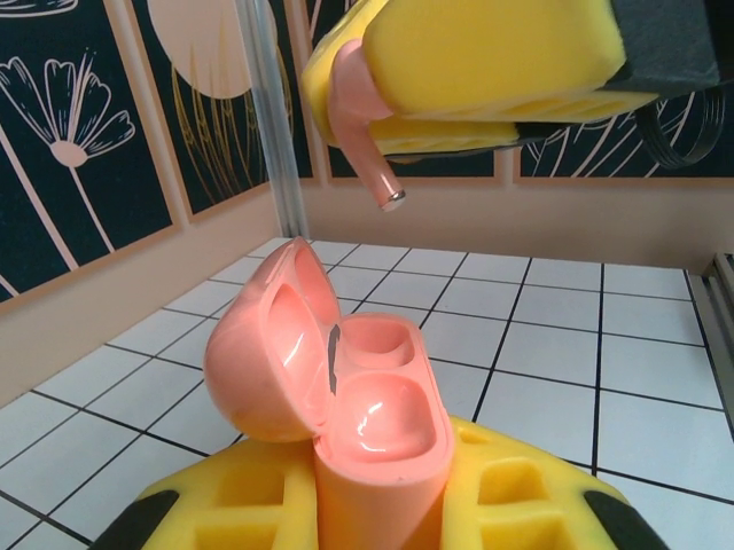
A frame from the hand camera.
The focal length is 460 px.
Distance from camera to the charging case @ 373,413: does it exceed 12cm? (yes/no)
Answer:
no
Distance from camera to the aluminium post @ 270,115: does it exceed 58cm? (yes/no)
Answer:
yes
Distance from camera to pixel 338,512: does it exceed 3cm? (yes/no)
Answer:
yes
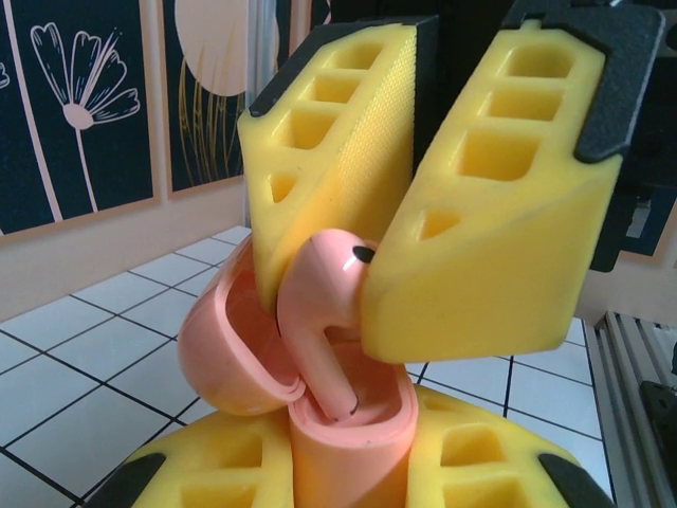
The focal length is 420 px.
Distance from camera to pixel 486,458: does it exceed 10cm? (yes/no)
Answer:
no
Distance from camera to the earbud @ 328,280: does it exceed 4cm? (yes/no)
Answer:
yes
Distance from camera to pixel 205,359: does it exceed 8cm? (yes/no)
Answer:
no
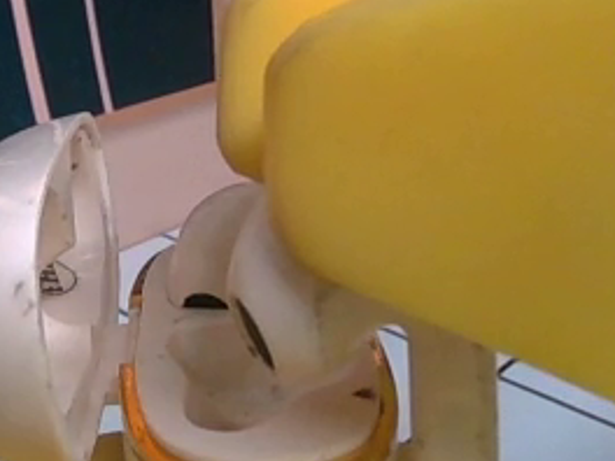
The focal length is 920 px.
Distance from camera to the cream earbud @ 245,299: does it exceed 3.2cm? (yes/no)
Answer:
yes
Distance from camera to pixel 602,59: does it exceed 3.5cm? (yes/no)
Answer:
yes
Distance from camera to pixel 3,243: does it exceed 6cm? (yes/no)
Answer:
yes
